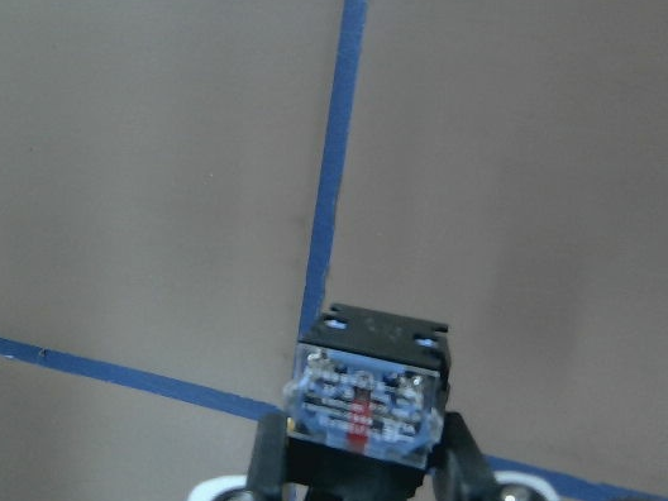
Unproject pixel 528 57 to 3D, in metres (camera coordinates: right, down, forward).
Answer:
(0.077, -0.076, 0.233)

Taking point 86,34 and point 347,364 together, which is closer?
point 347,364

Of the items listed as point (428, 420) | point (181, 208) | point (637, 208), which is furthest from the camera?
point (181, 208)

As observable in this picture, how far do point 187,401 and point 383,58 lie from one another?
0.183 m

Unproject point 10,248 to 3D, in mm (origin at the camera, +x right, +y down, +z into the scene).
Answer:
(-168, -1, 299)

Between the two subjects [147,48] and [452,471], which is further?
[147,48]

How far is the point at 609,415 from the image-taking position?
239 mm

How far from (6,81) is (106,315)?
0.424 feet

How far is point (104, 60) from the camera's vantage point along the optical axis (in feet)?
0.906

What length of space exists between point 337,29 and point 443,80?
5.1 centimetres

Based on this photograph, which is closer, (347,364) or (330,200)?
(347,364)

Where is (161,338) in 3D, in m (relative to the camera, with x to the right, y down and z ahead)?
(-0.084, 0.043, 0.284)

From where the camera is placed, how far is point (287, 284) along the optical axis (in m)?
0.266

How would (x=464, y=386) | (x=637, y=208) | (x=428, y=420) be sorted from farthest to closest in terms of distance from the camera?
1. (x=464, y=386)
2. (x=637, y=208)
3. (x=428, y=420)

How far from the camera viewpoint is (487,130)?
0.239 m

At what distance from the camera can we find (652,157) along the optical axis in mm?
226

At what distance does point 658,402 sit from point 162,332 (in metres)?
0.216

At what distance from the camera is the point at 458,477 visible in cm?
12.8

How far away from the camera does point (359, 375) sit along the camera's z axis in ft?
0.437

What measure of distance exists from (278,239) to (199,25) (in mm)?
104

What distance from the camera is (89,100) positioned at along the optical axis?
0.919ft

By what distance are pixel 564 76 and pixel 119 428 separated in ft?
0.856

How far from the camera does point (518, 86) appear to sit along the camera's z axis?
0.770ft
